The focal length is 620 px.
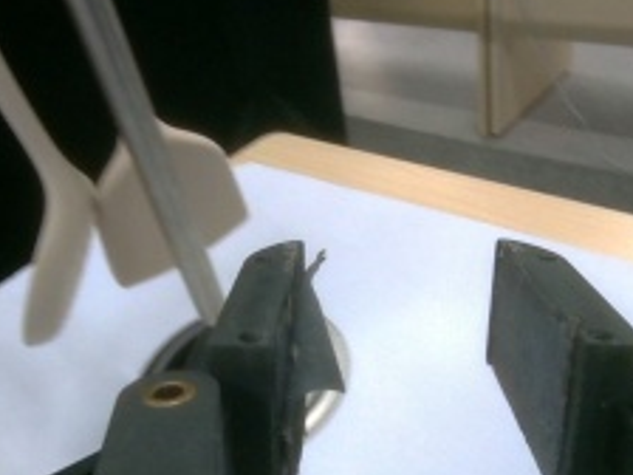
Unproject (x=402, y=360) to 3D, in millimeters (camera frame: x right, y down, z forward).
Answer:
(57, 82, 404)

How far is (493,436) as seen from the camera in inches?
13.59

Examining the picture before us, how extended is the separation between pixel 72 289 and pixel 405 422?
206 millimetres

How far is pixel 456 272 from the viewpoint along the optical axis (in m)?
0.463

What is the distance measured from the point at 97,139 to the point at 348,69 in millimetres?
1590

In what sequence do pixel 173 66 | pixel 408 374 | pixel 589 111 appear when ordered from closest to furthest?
1. pixel 408 374
2. pixel 173 66
3. pixel 589 111

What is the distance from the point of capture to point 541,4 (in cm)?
158.9

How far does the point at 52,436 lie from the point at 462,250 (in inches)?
12.63

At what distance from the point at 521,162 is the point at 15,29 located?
133.8 cm

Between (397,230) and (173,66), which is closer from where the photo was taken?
(397,230)

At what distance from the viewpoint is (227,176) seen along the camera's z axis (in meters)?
0.393

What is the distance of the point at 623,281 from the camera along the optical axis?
0.424 metres

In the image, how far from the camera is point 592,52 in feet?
7.462

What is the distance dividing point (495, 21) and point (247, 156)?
127.0 centimetres

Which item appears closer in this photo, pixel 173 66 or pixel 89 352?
pixel 89 352

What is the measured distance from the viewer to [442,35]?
267.0cm

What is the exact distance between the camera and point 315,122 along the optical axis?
153.0cm

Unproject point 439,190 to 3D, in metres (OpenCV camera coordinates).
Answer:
(0.117, -0.044, 0.580)

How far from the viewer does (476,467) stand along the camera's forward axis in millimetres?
332

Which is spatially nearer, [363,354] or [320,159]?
[363,354]

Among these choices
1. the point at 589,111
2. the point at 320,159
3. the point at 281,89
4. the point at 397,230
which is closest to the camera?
the point at 397,230

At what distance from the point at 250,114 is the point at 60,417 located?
47.03 inches

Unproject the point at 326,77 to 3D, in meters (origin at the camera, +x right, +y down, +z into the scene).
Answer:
(0.025, -0.379, 1.469)
